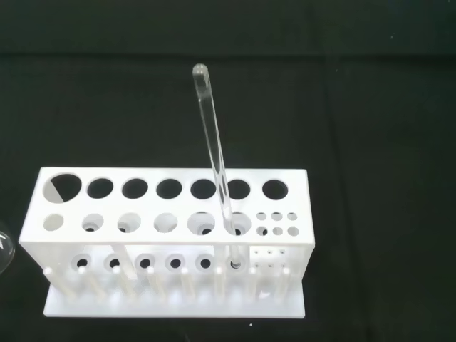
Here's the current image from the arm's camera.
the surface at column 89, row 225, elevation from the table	8 centimetres
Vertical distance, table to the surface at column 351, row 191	0 centimetres
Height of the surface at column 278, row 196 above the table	7 centimetres
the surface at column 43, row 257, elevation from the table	6 centimetres
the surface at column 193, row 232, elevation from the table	8 centimetres
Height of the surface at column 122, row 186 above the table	9 centimetres
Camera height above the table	39 centimetres
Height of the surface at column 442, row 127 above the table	0 centimetres
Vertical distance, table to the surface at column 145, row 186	8 centimetres
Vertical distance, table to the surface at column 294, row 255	6 centimetres
